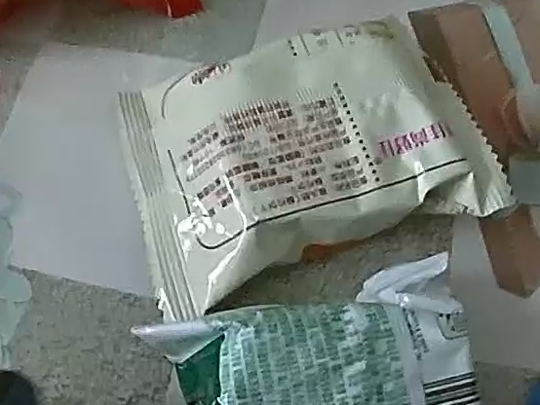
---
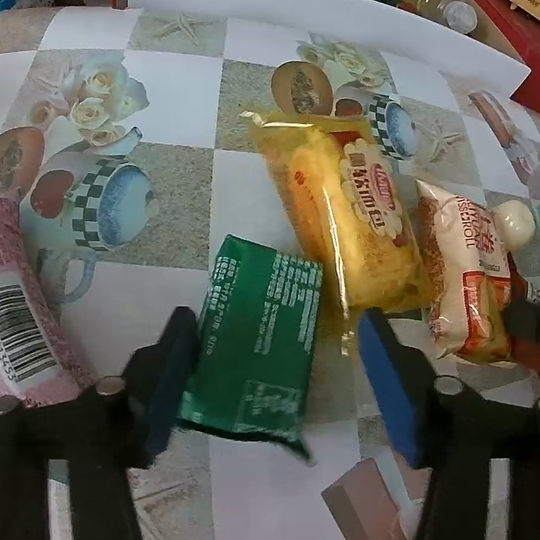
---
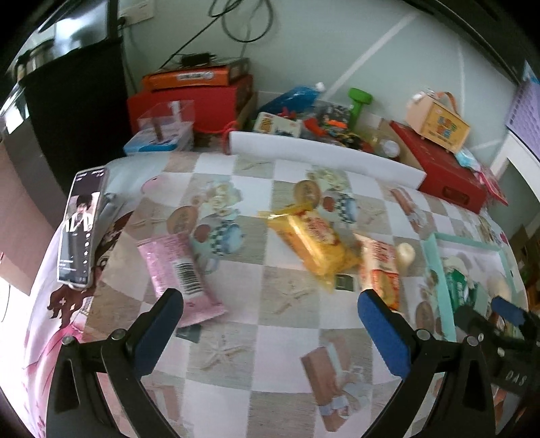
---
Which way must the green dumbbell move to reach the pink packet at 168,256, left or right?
left
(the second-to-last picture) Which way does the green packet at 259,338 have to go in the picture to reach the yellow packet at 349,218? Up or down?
up
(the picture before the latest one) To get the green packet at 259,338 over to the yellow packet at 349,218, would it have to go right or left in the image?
right
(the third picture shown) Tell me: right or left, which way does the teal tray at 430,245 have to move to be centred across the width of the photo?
left
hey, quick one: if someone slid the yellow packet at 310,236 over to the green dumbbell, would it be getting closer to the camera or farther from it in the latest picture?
farther
